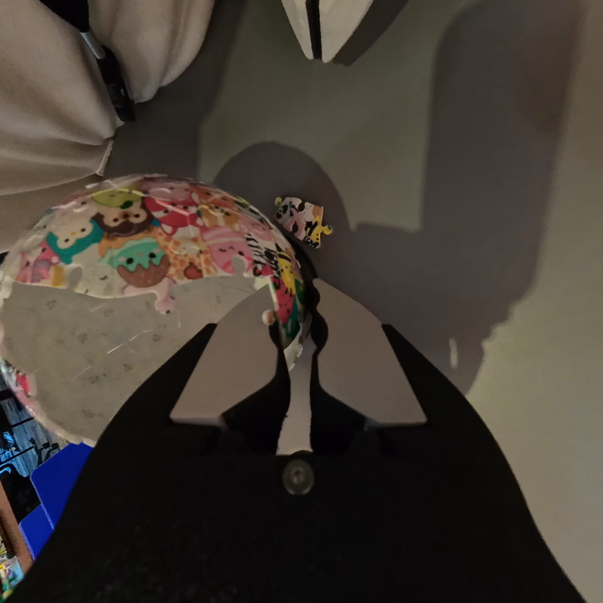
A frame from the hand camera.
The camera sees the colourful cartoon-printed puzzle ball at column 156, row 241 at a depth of 76mm.
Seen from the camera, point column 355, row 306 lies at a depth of 104mm.
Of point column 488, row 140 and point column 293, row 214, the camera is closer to point column 488, row 140.
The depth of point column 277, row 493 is 47mm.
